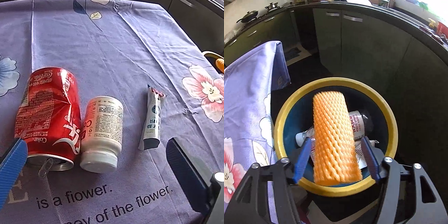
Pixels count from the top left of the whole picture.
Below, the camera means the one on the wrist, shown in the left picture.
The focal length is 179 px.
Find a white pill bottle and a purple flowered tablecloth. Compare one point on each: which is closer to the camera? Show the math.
White pill bottle: at (102, 134), depth ≈ 17.8 cm
Purple flowered tablecloth: at (112, 41), depth ≈ 37.2 cm
Compare the depths: 17.8 < 37.2
Closer: white pill bottle
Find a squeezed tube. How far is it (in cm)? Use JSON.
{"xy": [153, 119], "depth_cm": 21.9}
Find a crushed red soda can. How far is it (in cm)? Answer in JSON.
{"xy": [49, 116], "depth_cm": 17.0}
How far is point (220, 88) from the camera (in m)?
0.34
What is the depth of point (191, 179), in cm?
7.3
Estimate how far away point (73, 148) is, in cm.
16.0
